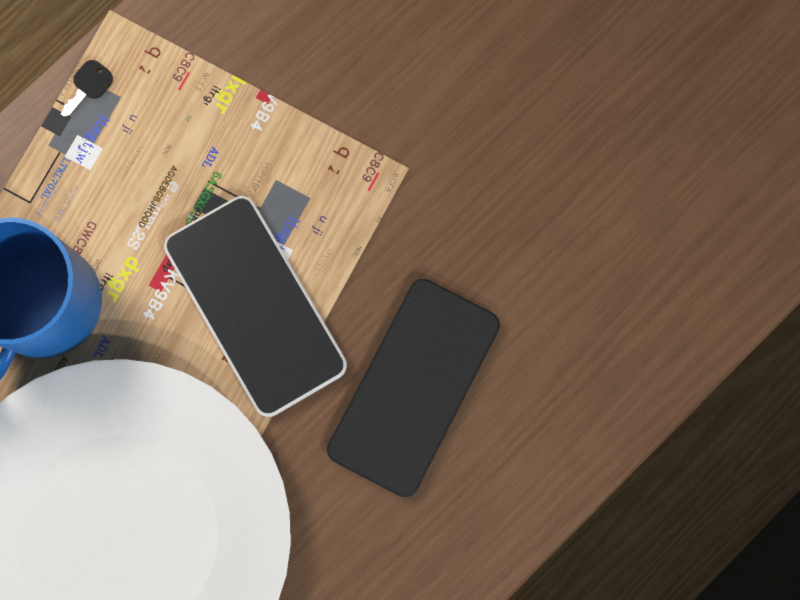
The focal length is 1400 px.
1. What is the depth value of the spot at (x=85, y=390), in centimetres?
99.3
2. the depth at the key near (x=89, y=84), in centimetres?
103.7
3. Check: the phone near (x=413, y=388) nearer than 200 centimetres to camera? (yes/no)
yes
